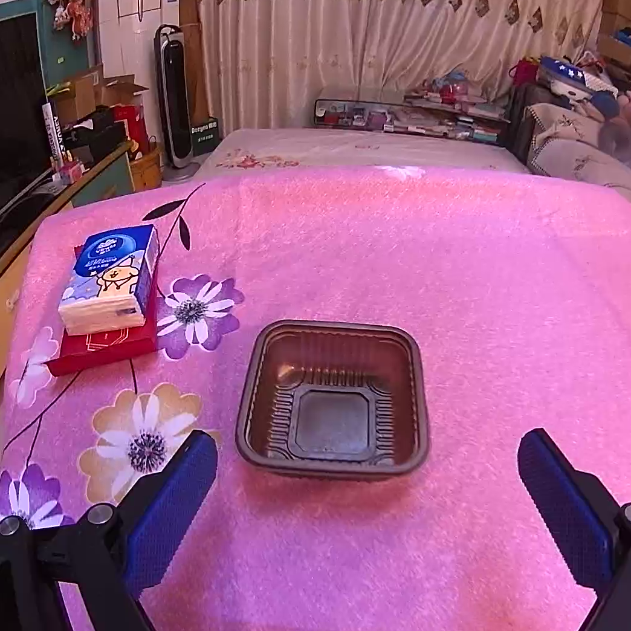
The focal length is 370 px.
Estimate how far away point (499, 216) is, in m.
0.282
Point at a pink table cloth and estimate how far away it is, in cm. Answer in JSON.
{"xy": [425, 594], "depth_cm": 10.9}
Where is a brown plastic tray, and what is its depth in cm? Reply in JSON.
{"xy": [334, 403], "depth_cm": 15.9}
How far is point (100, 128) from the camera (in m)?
1.251
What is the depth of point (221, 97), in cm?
208.7
